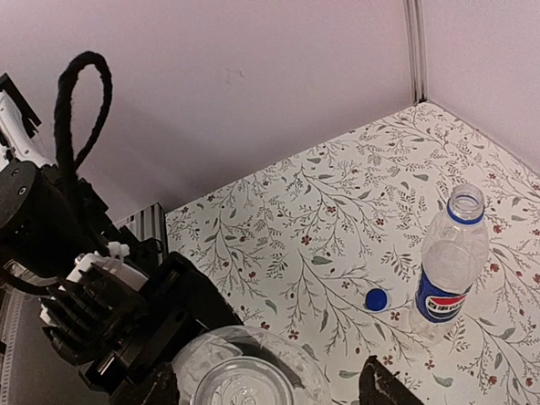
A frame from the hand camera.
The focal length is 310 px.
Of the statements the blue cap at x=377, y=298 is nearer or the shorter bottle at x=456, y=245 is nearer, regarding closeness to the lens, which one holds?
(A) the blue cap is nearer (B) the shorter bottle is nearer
B

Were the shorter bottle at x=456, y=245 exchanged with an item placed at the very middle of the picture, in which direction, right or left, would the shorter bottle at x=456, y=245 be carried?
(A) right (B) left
B

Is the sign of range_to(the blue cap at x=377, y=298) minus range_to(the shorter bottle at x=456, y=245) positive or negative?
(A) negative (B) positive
B

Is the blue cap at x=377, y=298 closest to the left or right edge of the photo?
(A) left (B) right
B

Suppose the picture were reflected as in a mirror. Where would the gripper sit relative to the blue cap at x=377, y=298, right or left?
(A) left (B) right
B

